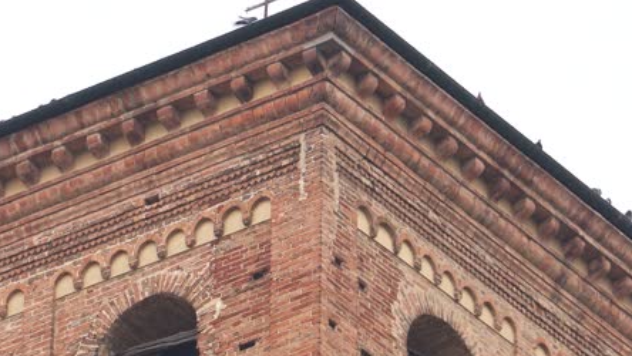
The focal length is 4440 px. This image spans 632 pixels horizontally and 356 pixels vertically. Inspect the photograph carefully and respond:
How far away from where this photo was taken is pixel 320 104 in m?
48.4

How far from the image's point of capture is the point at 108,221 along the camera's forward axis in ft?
162

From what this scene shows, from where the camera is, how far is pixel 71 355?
160ft

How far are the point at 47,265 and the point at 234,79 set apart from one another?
10.0ft

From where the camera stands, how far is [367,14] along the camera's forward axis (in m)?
48.5

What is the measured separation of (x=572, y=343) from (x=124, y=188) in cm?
552

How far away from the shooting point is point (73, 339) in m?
48.8

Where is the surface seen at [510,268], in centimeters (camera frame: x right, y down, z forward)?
(220, 102, 5020)

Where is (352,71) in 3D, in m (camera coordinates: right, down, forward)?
(0.40, -1.16, 48.60)

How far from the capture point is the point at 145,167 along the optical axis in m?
49.4

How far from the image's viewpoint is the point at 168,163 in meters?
49.3

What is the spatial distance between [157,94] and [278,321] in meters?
3.57

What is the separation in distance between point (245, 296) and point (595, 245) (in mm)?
5345

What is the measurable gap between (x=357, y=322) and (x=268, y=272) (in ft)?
3.66

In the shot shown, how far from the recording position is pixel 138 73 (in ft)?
162

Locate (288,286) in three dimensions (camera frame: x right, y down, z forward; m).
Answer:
(-0.30, 1.16, 47.31)

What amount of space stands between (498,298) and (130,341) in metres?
4.23

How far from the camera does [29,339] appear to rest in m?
49.2
